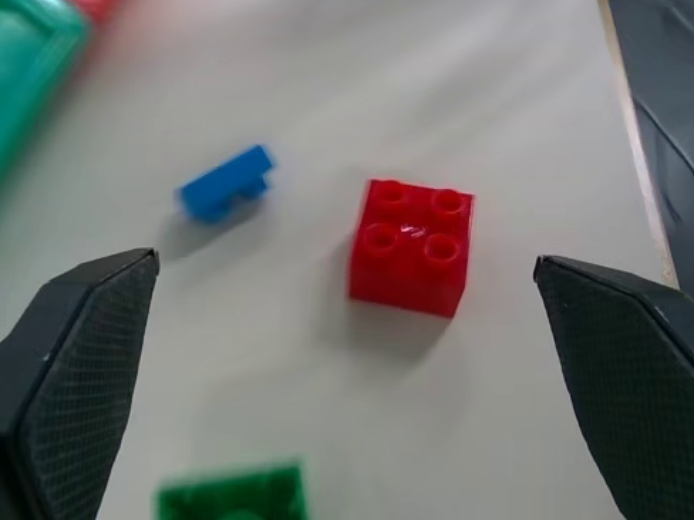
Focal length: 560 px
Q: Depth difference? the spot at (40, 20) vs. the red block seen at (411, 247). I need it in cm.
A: Roughly 3.1 cm
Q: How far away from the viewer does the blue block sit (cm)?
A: Roughly 17.8 cm
